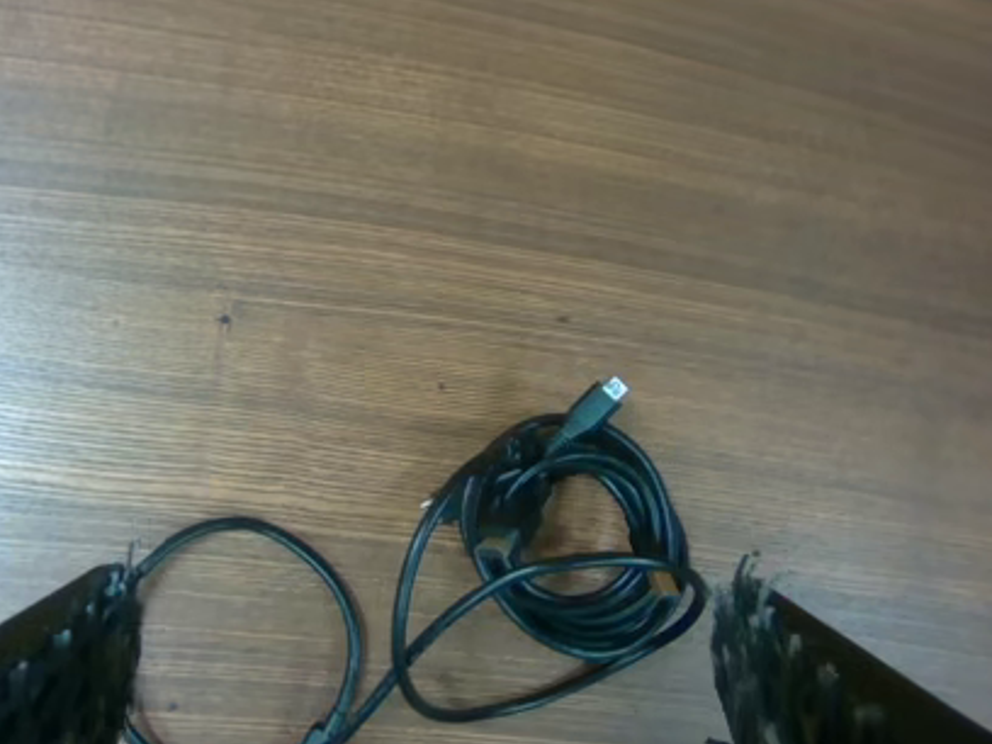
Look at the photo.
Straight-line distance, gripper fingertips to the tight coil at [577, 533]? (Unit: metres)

0.299 metres

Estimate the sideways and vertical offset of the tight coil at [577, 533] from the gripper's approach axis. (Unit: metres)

right 0.067 metres, down 0.181 metres

